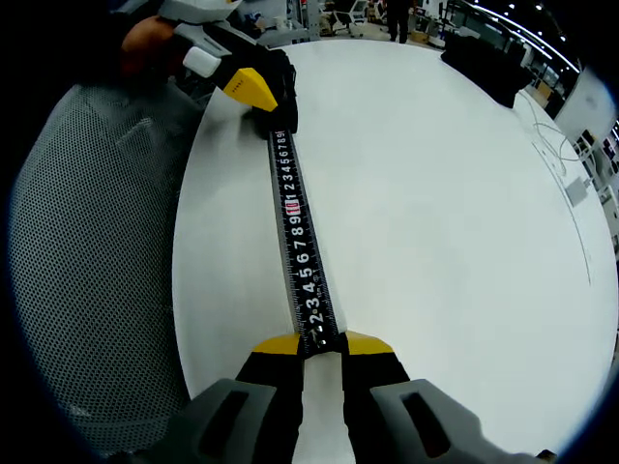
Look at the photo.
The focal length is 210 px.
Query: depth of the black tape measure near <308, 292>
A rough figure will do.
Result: 12 centimetres
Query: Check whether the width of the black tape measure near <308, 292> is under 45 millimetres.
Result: yes
